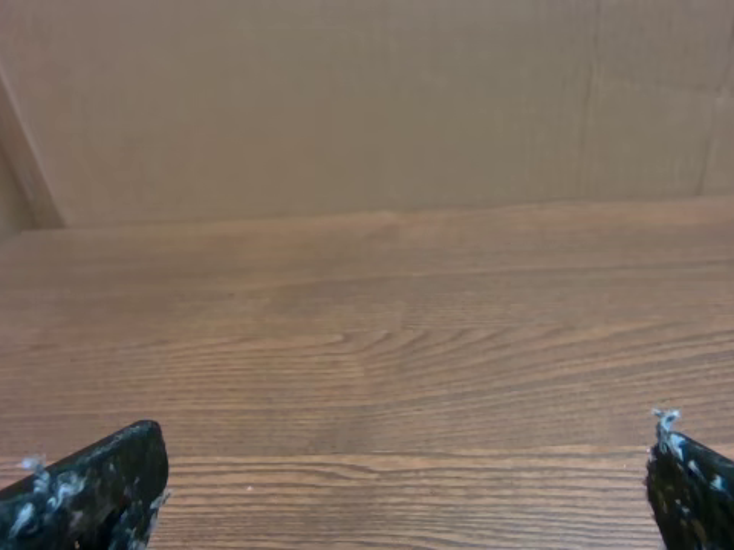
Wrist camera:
### Seen from the camera, which is farther off, point 61,38 or point 561,370? Answer in a sentence.
Of point 61,38 and point 561,370, the camera is farther from point 61,38.

### Identify the one closer to the camera: the brown cardboard wall at 381,106 or point 598,307. Answer in a sentence.
In this photo, of the brown cardboard wall at 381,106 and point 598,307, the one closer to the camera is point 598,307.

### camera to point 505,501 distance pls
In millimeters, please. Tell me briefly.
Point 505,501 appears at a camera distance of 261 millimeters.

### How far does point 141,333 lie from the point of view of this shot (millimeters)? Tell me briefly.
The distance between the lens and point 141,333 is 451 millimeters.

### what's the real distance the brown cardboard wall at 381,106 to point 61,38
In millimeters, please. Answer in a sentence.
From the brown cardboard wall at 381,106 to point 61,38 it is 361 millimeters.

### How far into the scene is point 670,503, counting from the camera (millimeters)? Tell me briefly.
Looking through the camera, point 670,503 is about 84 millimeters away.

### Checking: how far is point 71,315 from my camera right now (millimeters)? Tell me briefly.
Along the camera's viewing axis, point 71,315 is 493 millimeters out.

